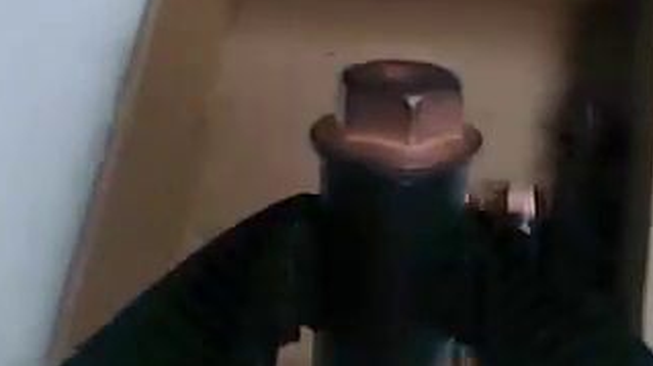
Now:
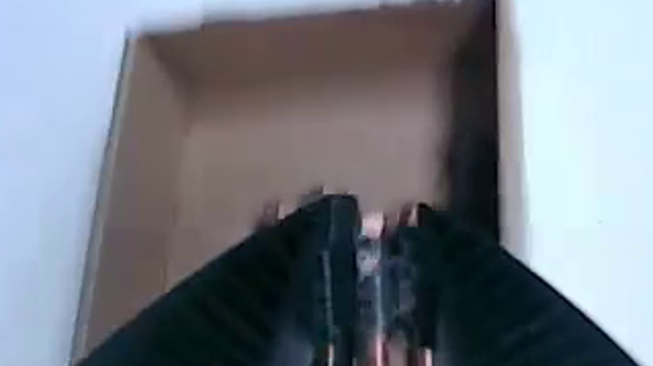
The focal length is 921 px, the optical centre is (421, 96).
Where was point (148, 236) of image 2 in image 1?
[169, 158]
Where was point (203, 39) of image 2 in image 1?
out of view
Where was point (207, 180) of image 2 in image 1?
[249, 100]
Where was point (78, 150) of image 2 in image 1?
[94, 35]
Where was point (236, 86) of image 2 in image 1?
out of view
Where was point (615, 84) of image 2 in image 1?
out of view
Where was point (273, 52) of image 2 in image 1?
out of view
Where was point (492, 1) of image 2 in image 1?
out of view
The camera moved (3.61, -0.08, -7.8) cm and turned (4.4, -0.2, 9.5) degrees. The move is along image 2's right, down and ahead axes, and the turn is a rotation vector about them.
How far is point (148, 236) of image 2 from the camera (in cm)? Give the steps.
In image 1: (169, 158)
Lens distortion: small
Without the rotation = (169, 158) rotated by (-4.4, 0.2, -9.5) degrees = (190, 270)
Disparity in x = 190 - 148 = 42 px
Pixels from centre = 190 - 421 = -231 px
Depth = (focal length × move right - pixels from centre × move ahead) / disparity = (921 × 3.61 - (-231) × (-7.8)) / 42 = (3324.81 - 1801.8) / 42 = 1523.01 / 42 = 36.3 cm
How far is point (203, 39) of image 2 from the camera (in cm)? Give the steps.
In image 1: out of view, so can't triangulate
Estimated depth ≈ 37.4 cm
